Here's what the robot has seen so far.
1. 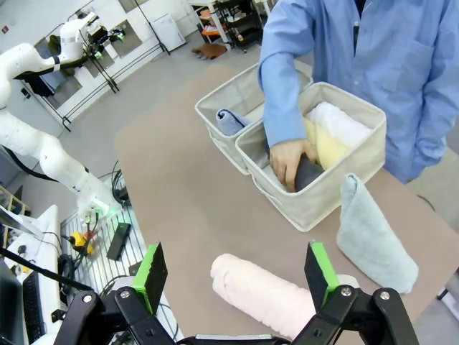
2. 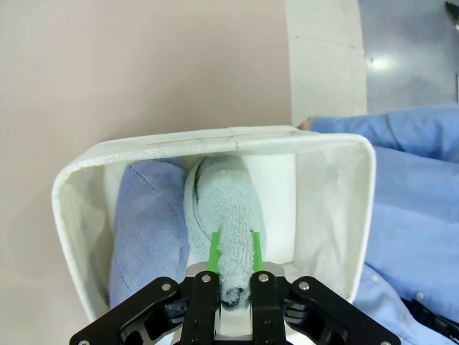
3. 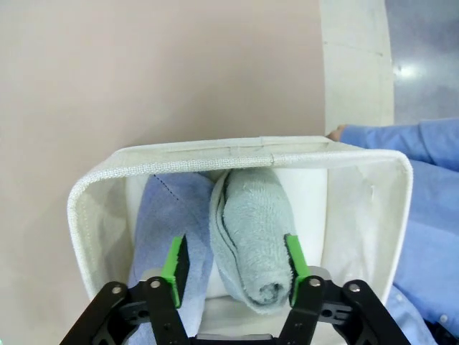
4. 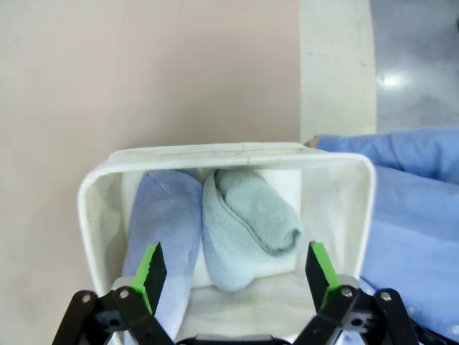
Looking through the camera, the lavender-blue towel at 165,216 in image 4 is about 27.1 centimetres away.
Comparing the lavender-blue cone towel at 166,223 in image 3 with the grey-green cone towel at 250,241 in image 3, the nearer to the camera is the grey-green cone towel.
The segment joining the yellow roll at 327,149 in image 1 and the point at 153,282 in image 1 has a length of 50.7 centimetres.
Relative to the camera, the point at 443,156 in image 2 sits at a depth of 30.5 centimetres.
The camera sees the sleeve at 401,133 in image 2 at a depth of 37.1 centimetres.
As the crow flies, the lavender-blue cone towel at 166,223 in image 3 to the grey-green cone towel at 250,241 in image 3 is 12.5 centimetres.
